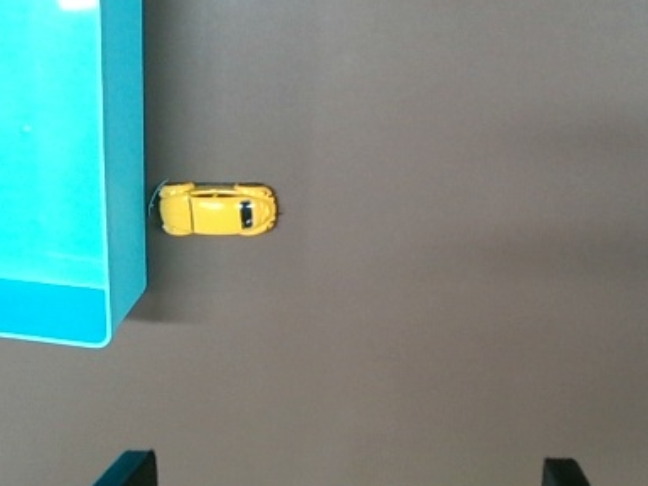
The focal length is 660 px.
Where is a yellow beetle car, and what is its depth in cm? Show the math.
Position in the image: (242, 210)
Opposite edges: (161, 209), (277, 209)
Span in the image = 277 - 161 = 116 px
Real span: about 10.6 cm
Depth = focal length * real span / span in the image = 660 * 10.6 / 116 = 60.3 cm
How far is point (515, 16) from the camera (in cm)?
55.4
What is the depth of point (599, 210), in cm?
60.3
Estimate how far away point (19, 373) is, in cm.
67.9
